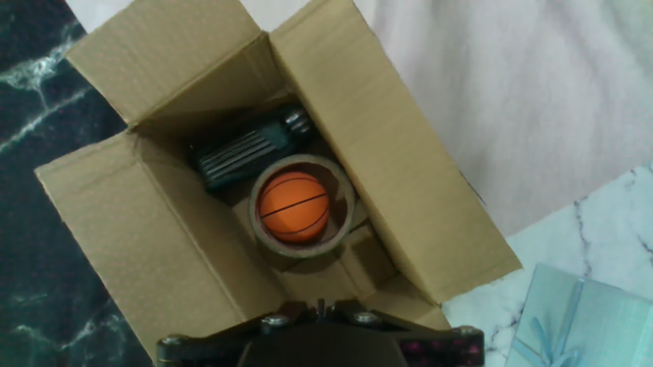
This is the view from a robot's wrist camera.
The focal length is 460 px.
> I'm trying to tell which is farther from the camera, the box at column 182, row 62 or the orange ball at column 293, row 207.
the orange ball
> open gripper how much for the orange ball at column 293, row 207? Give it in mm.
about 56mm
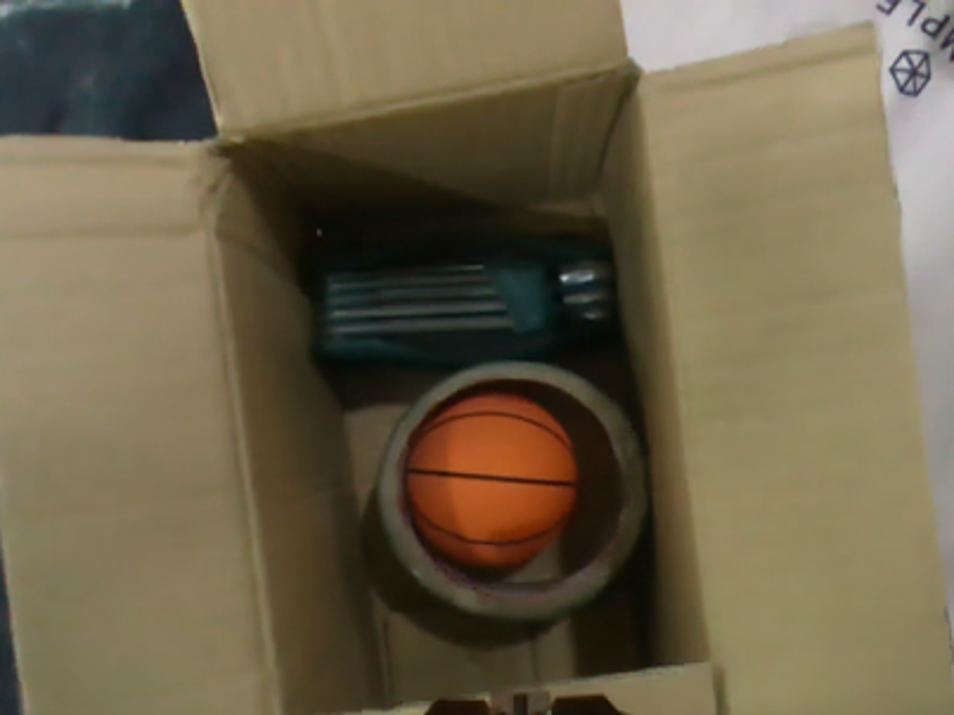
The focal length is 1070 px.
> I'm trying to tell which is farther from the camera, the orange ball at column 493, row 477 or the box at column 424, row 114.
the orange ball
